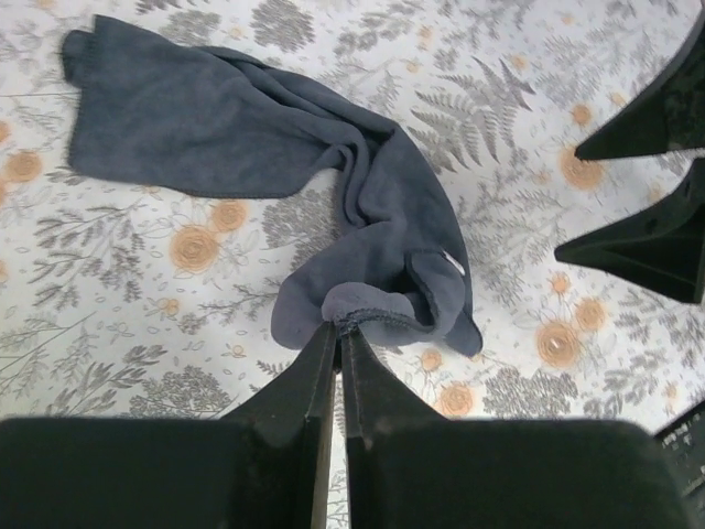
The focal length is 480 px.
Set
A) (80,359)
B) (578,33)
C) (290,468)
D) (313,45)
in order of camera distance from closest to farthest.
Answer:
(290,468)
(80,359)
(313,45)
(578,33)

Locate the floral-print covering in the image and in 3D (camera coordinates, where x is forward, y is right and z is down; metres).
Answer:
[98, 320], at (0.376, -0.204, 0.045)

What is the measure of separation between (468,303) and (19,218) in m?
0.380

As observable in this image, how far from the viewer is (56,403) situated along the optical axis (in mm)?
360

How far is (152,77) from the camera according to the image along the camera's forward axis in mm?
401

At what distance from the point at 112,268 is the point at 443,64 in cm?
35.5

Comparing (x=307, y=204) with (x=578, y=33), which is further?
(x=578, y=33)

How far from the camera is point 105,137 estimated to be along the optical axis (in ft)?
1.297

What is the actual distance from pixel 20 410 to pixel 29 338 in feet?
0.179

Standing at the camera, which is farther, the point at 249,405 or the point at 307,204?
the point at 307,204

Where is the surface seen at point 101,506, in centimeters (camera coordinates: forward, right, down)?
(3.0, -1.6, 1.6)

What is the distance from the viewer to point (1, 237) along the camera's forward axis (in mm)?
380

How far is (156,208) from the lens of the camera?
400 millimetres

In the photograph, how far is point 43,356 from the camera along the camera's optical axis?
0.366 metres

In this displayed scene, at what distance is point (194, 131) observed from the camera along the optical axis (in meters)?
0.406

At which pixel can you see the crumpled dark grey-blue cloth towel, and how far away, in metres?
[242, 132], 0.415 metres

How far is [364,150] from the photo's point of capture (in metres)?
0.394

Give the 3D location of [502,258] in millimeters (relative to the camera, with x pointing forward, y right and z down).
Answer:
(428, 135, -5)

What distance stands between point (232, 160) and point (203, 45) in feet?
0.373
